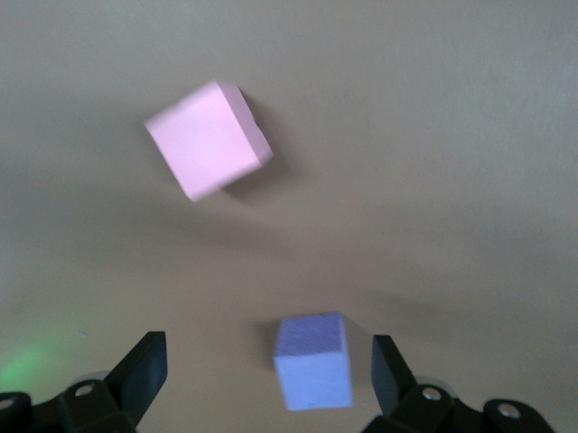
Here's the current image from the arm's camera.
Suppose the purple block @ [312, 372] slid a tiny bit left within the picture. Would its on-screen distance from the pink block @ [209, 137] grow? no
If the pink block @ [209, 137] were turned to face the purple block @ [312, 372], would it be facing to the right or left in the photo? right
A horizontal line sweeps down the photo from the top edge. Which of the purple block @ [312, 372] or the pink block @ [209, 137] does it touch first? the pink block
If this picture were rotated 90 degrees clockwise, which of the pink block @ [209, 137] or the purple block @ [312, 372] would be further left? the purple block
